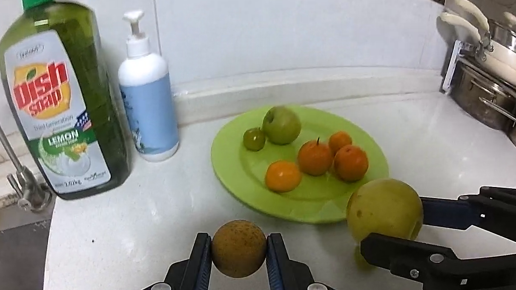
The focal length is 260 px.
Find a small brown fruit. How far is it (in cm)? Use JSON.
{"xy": [238, 254], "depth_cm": 10.7}
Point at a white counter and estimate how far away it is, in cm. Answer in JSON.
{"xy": [139, 225], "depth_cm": 25.5}
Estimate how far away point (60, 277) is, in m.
0.202
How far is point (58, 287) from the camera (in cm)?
19.4
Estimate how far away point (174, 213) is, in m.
0.268
